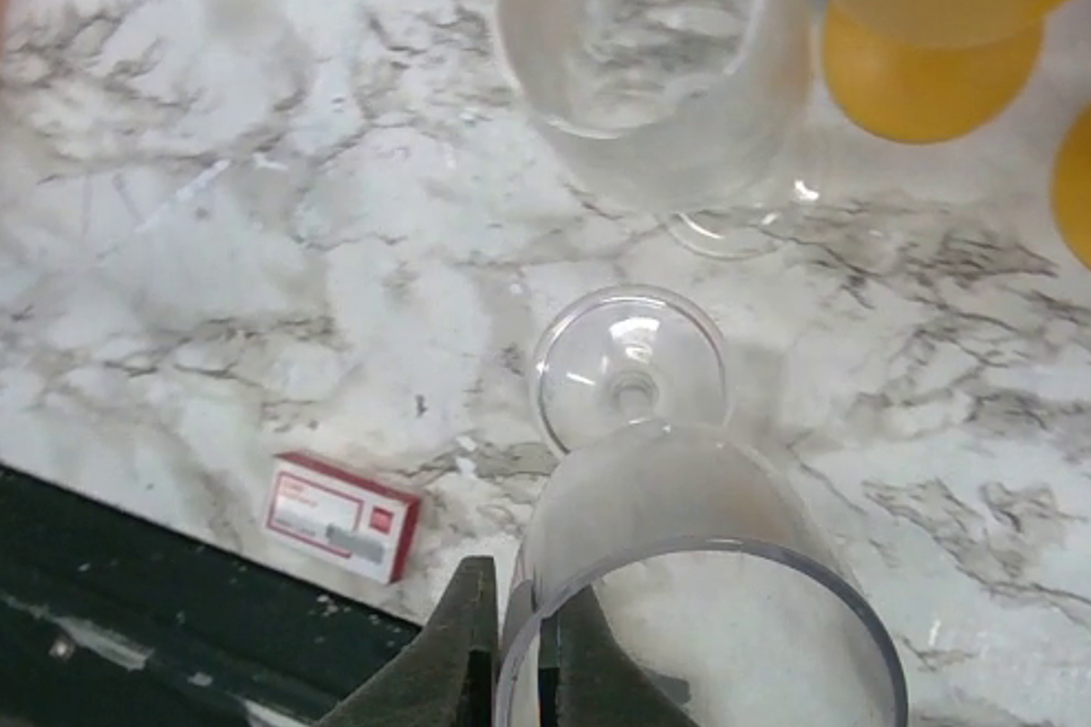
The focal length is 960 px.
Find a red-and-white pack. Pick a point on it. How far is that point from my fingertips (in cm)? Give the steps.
Where the fingertips would meet: at (535, 583), depth ≈ 14.9 cm
Red-and-white pack: at (340, 516), depth ≈ 41.0 cm
Forward = object depth - fingertip depth = 41.0 - 14.9 = 26.1 cm
Right of the fingertips ≈ -9.3 cm
Down from the fingertips ≈ 0.4 cm
Distance = √(forward² + right² + down²) = √(26.1² + (-9.3)² + 0.4²) = 27.7 cm
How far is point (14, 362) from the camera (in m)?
0.472
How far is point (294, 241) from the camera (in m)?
0.420
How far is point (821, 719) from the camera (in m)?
0.152
